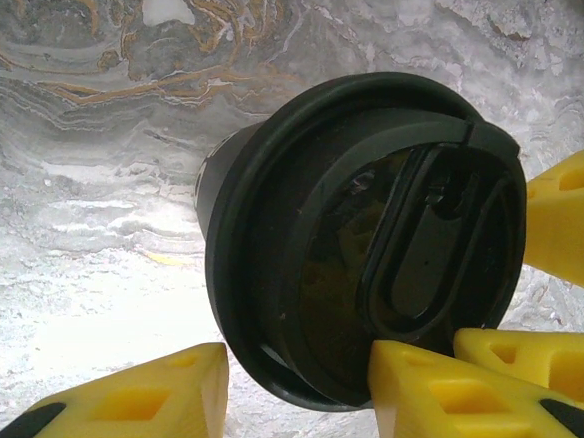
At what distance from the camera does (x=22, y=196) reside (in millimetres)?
159

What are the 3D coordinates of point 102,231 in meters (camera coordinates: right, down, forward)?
(-0.084, 0.006, 0.174)

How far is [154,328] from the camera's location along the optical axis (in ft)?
0.632

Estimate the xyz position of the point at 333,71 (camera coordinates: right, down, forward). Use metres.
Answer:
(0.022, -0.076, 0.202)

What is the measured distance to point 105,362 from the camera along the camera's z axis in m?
0.187

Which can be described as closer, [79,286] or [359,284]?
[359,284]

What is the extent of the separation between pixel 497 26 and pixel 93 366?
29.6 centimetres

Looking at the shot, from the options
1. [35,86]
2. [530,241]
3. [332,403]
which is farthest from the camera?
[35,86]

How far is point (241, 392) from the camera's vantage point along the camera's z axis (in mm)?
220

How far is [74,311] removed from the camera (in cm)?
17.7

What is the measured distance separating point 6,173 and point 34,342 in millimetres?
75

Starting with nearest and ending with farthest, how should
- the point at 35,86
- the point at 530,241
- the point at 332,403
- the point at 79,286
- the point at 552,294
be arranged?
the point at 332,403
the point at 530,241
the point at 35,86
the point at 79,286
the point at 552,294

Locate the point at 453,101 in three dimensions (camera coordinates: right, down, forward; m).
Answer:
(0.039, -0.029, 0.095)

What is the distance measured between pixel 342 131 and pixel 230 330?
49 mm

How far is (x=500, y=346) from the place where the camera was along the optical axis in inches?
3.44

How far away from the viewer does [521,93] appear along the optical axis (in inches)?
10.16

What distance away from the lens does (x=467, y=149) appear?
0.082m

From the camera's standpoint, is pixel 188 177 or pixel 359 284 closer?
pixel 359 284

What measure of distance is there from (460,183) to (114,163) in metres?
0.143

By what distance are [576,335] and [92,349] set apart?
187 millimetres

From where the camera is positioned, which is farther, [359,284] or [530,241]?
[530,241]

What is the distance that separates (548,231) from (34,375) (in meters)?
0.212

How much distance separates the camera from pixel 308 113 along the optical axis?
0.084 m
